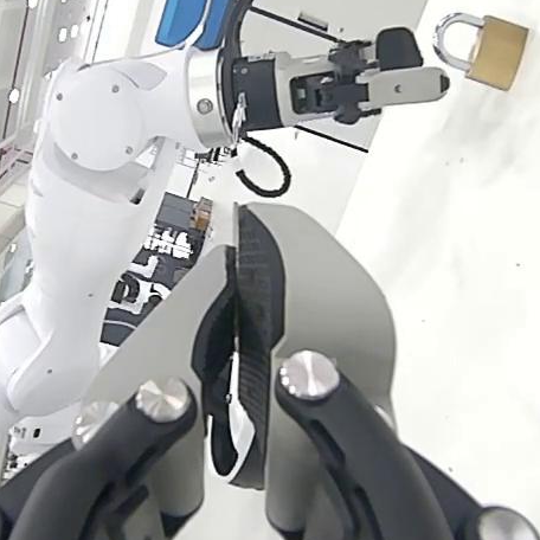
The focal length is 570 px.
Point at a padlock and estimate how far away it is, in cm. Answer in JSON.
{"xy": [501, 43], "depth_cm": 39.5}
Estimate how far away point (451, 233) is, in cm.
42.4
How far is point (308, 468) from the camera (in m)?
0.08
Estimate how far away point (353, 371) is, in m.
0.10
